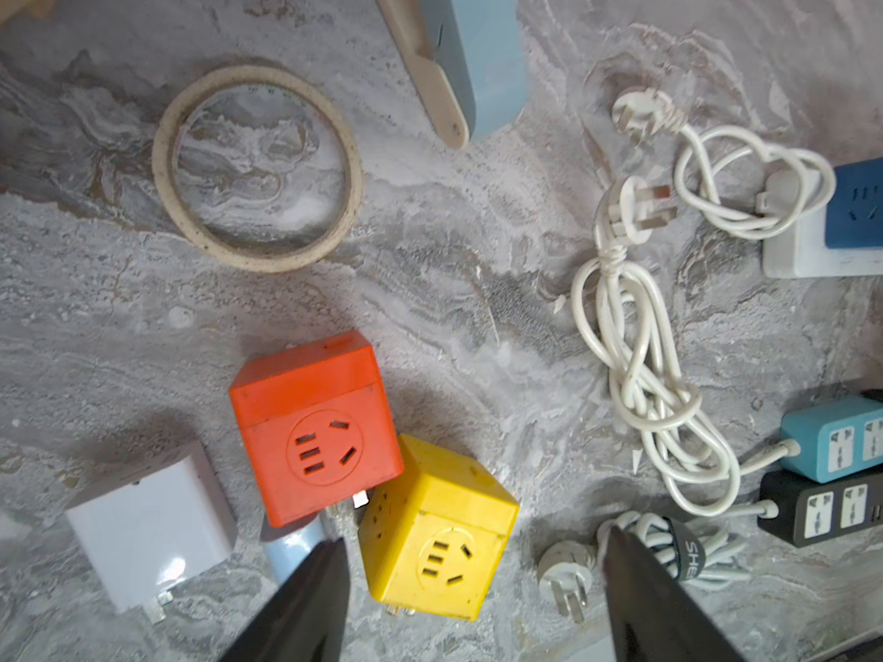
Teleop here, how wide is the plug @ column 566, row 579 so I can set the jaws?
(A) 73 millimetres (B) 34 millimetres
(B) 34 millimetres
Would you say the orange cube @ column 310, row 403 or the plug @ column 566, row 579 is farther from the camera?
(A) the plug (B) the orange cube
(A) the plug
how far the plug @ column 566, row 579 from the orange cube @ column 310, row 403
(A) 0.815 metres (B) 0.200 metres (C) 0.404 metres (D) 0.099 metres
(B) 0.200 metres
